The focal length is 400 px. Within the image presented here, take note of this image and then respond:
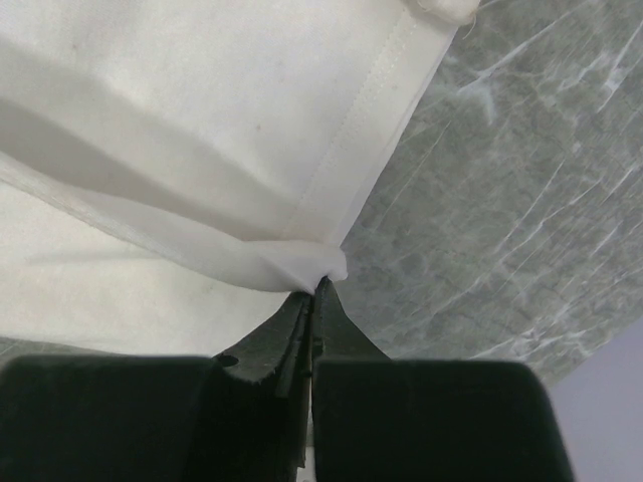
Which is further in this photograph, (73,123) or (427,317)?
(427,317)

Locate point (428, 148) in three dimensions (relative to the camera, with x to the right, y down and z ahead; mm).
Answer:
(41, -38, 164)

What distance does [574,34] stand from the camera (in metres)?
0.158

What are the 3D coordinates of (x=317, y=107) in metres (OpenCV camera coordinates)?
(-0.004, -0.046, 0.139)

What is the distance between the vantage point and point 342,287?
0.612ft

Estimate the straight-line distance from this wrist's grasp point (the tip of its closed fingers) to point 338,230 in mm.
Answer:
30

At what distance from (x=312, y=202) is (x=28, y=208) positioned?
96mm

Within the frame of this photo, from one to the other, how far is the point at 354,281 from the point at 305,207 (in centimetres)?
4.9

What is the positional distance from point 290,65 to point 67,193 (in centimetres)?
8.4

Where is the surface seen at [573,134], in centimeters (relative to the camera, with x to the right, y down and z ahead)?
(11.5, -4.9, 18.4)

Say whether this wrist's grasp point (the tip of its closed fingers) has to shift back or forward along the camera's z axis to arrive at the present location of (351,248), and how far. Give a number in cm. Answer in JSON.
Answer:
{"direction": "forward", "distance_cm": 2.8}

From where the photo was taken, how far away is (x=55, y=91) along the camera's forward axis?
114 millimetres

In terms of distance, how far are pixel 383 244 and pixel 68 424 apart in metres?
0.158

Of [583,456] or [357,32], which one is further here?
[583,456]

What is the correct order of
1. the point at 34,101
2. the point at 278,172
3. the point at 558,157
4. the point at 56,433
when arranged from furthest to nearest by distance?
the point at 558,157 > the point at 278,172 > the point at 34,101 > the point at 56,433

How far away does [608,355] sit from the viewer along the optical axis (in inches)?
12.30

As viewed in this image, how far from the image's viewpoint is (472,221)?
0.631 ft

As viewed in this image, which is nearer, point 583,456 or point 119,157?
point 119,157

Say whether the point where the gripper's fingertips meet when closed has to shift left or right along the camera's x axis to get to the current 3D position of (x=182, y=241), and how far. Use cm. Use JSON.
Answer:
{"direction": "left", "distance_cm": 4.9}

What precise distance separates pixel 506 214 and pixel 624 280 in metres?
0.135

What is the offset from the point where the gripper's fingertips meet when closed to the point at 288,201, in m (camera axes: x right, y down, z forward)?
(-0.010, -0.033, 0.005)

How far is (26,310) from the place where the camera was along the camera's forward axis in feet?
0.467

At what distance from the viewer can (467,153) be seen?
0.171 m

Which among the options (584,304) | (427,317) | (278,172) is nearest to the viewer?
(278,172)

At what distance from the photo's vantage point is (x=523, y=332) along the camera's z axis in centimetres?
25.6

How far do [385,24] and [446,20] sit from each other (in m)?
0.023

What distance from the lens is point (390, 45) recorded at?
5.37 inches
